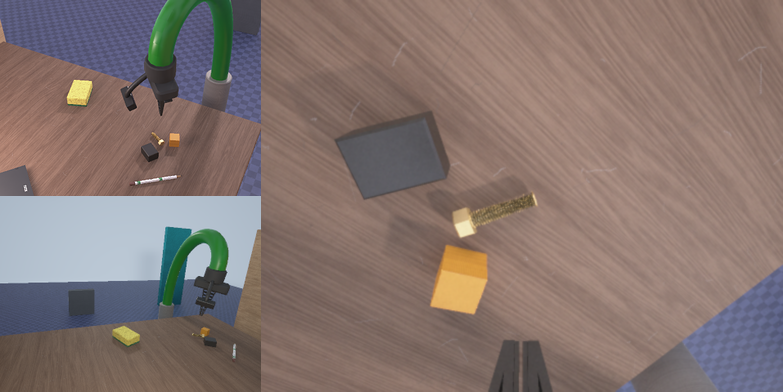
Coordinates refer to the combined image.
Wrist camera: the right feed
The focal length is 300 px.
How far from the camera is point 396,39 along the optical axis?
14.6 cm

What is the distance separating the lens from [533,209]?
0.632 ft

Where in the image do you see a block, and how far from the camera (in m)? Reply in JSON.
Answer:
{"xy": [395, 155], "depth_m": 0.143}

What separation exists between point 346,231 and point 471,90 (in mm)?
114

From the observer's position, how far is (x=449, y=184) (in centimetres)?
17.9

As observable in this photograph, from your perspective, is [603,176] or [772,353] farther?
[772,353]

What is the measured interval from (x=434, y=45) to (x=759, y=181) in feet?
0.737

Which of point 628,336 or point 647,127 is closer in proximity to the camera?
point 647,127

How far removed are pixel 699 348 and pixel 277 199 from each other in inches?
73.05

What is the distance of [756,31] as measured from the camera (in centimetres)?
16.6

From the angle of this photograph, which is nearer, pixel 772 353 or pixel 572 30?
pixel 572 30

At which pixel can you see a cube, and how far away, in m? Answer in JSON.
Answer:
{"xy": [460, 280], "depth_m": 0.174}

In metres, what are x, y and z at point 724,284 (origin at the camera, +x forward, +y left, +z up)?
(0.241, -0.163, -0.071)

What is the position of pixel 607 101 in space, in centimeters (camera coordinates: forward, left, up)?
(17.1, -4.9, 5.4)

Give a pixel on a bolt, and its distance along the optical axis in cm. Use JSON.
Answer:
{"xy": [487, 215], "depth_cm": 17.7}

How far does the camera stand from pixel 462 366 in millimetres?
240

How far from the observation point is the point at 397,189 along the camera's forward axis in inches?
5.89

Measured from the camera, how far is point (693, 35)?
0.163 m

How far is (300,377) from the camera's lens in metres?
0.223

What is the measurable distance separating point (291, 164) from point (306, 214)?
0.099 ft
